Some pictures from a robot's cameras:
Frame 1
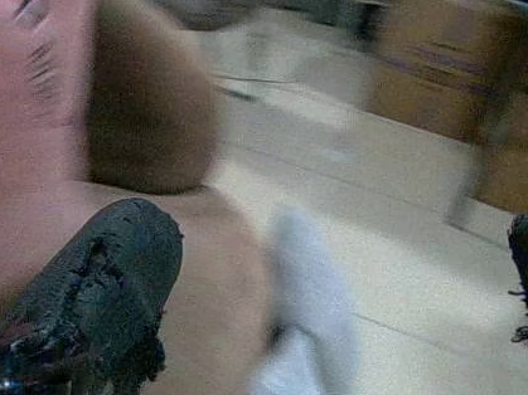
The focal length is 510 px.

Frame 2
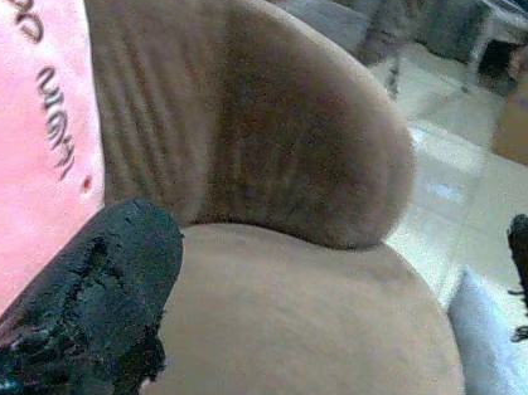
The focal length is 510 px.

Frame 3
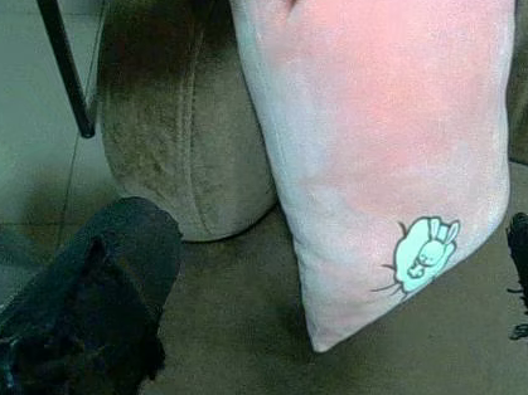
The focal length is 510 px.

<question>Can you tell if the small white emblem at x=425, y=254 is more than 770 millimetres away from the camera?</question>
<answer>No.</answer>
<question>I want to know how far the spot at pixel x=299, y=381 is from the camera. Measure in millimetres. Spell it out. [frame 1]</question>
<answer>Five hundred ninety-two millimetres.</answer>
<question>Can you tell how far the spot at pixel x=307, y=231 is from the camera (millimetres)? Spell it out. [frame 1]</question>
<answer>Eight hundred seventeen millimetres.</answer>
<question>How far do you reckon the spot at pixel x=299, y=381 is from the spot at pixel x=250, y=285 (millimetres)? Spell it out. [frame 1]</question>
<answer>One hundred forty-four millimetres.</answer>
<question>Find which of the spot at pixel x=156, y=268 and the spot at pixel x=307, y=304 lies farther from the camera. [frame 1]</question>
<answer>The spot at pixel x=307, y=304.</answer>
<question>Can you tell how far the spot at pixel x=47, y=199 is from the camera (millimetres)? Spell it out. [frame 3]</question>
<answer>One thousand millimetres.</answer>
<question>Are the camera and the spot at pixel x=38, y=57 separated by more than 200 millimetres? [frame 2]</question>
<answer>Yes.</answer>
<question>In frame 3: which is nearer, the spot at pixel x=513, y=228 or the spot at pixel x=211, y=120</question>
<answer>The spot at pixel x=513, y=228.</answer>
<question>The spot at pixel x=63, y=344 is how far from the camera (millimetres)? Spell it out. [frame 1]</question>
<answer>Sixty-five millimetres.</answer>
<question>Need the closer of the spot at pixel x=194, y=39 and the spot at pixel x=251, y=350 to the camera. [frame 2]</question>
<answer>The spot at pixel x=251, y=350.</answer>
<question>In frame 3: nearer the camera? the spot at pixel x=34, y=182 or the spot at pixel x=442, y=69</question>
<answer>The spot at pixel x=442, y=69.</answer>
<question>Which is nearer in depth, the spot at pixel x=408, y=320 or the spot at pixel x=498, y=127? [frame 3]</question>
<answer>The spot at pixel x=498, y=127.</answer>
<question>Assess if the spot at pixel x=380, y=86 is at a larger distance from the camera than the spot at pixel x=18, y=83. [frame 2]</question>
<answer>Yes.</answer>
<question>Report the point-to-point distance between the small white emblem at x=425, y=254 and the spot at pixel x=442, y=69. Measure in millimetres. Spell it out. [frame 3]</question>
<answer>One hundred sixty-one millimetres.</answer>
